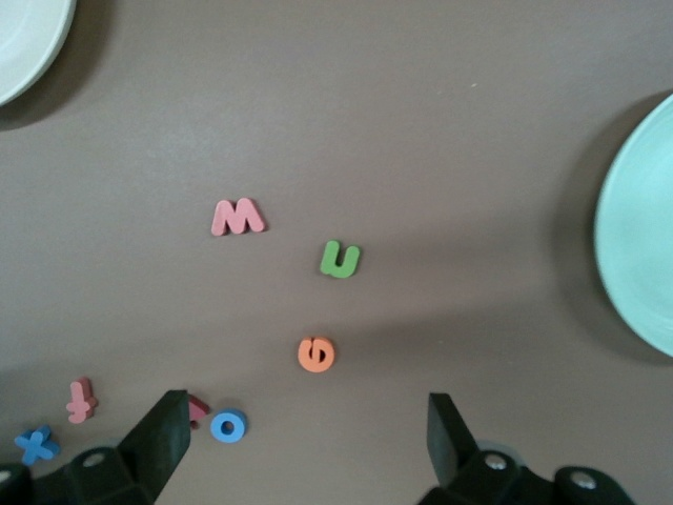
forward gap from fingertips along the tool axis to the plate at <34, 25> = 12 cm
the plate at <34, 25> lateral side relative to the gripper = Left
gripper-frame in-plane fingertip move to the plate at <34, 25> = 18 cm left, then 19 cm up
